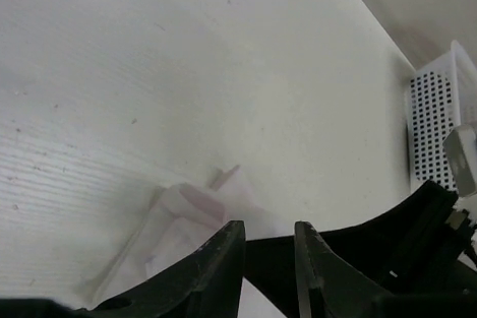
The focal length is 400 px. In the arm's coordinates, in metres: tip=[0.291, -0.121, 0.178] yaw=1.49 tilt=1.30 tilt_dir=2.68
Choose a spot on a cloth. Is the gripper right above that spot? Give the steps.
Cloth: at (187, 213)
Spot straight below the gripper: (64, 249)
Offset right in the image ≈ 0.094 m
Offset up in the image ≈ 0.034 m
Image right, in the arm's axes = (cos(yaw), sin(yaw)) = (cos(1.49), sin(1.49)) = (0.081, 0.997)
Image up, in the arm's axes = (-sin(yaw), cos(yaw)) = (-0.997, 0.081)
Move = offset right × image right + offset up × image up = 0.094 × (0.081, 0.997) + 0.034 × (-0.997, 0.081) = (-0.026, 0.096) m
New position = tip + move = (0.291, -0.121) + (-0.026, 0.096) = (0.265, -0.025) m
Length of the move = √((-0.026)² + 0.096²) = 0.099 m
Lined up (within 0.02 m)? 0.099 ≥ 0.02, so no
